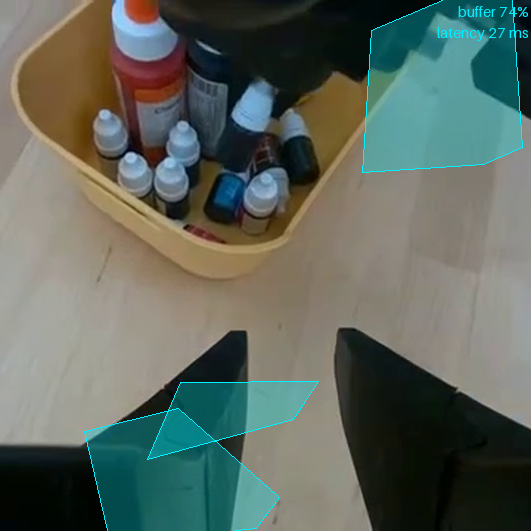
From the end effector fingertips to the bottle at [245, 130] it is 14 cm.
